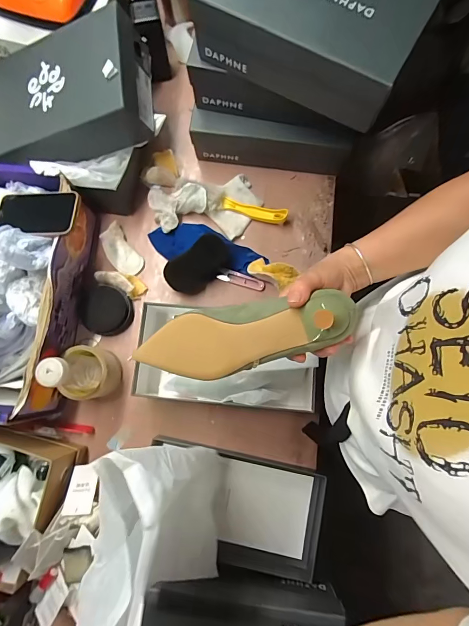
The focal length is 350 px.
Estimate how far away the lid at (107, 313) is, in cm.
65.9
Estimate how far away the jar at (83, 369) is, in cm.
56.7
